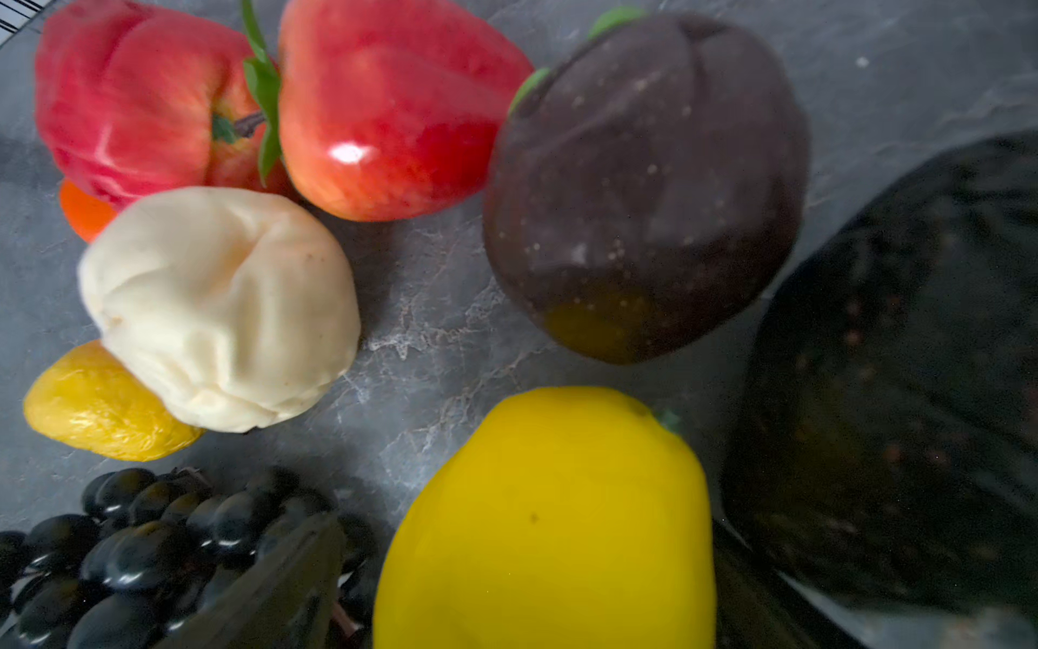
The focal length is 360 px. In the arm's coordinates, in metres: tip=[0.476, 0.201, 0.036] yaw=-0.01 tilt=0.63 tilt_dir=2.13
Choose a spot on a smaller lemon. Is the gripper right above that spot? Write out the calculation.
Smaller lemon: pixel (92, 406)
Spot straight below the gripper: (536, 496)
Gap right in the image ~ -0.144 m
Gap up in the image ~ 0.024 m
Image right, in the arm's axes = (cos(yaw), sin(yaw)) = (cos(-0.01), sin(-0.01)) = (1.000, -0.010)
Image up, in the arm's axes = (-sin(yaw), cos(yaw)) = (0.010, 1.000)
Move = gap right * image right + gap up * image up = -0.144 * (1.000, -0.010) + 0.024 * (0.010, 1.000) = (-0.144, 0.025) m
Goal = tip + move = (0.476, 0.201) + (-0.144, 0.025) = (0.332, 0.226) m
Distance to move = sqrt((-0.144)**2 + 0.025**2) = 0.146 m
Lined up (within 0.02 m)? 0.146 >= 0.02, so no
